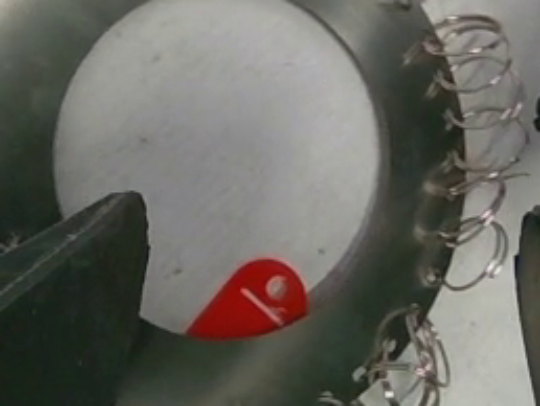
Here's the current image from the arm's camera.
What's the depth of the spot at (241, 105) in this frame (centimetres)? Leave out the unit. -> 20.7
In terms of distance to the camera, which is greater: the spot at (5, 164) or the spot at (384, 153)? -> spot at (384, 153)
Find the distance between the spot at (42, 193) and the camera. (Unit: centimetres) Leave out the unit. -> 18.7
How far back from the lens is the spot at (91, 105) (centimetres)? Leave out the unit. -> 19.2
